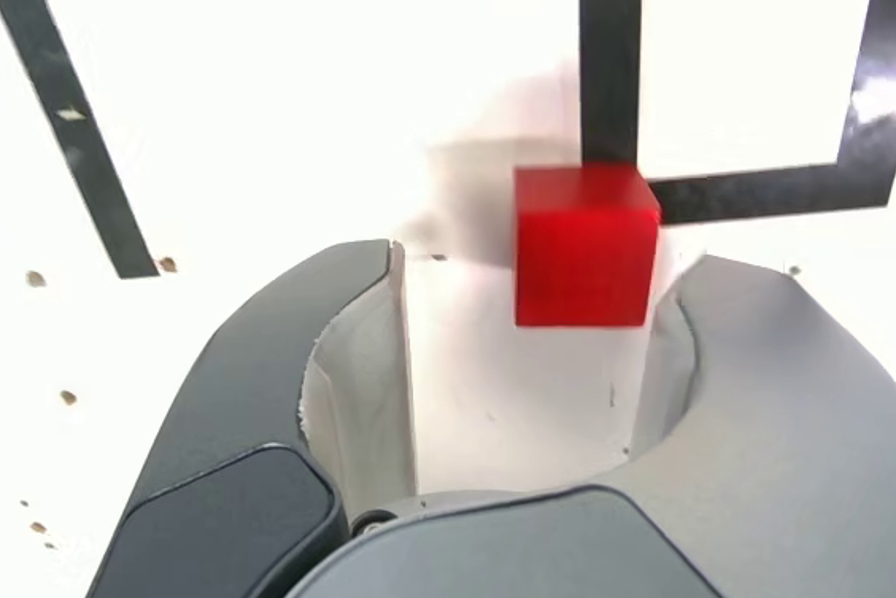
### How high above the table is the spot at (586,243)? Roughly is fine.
4 cm

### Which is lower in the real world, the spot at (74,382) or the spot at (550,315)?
the spot at (74,382)

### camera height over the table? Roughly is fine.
21 cm

